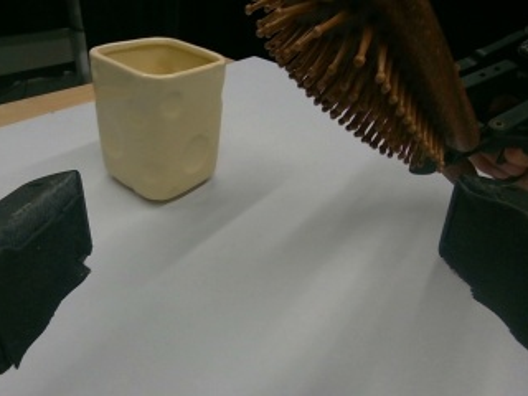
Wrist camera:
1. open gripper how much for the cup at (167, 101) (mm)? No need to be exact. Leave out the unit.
99
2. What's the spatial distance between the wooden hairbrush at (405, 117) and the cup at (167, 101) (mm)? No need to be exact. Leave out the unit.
154
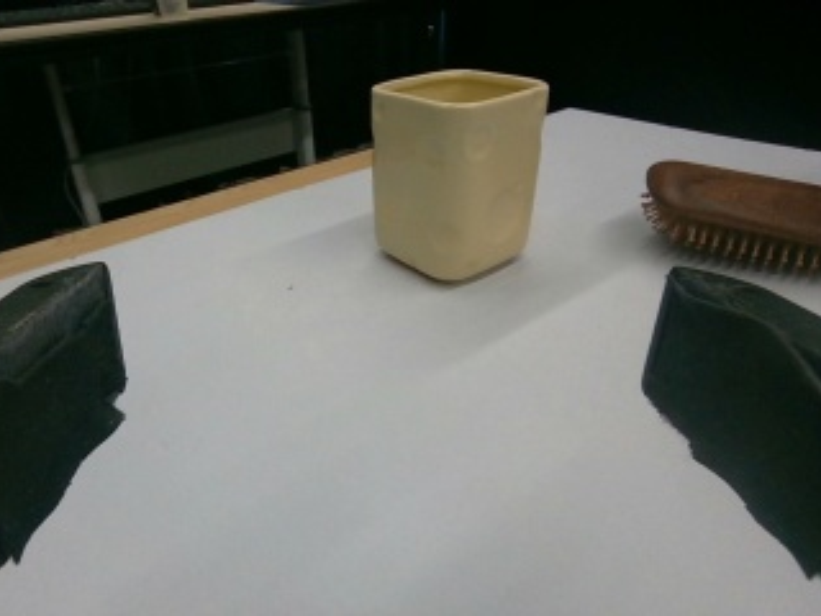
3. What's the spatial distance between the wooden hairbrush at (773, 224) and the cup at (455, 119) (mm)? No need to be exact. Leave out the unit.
205
